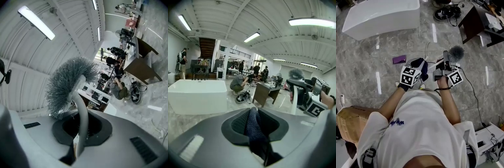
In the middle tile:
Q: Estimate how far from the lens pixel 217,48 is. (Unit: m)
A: ~2.87 m
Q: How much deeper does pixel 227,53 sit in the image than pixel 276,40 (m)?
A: ~1.05 m
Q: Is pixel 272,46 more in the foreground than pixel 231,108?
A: no
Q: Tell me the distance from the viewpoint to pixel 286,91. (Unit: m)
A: ~3.63 m
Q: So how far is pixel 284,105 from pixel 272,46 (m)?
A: ~3.45 m
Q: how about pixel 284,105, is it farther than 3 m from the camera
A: no
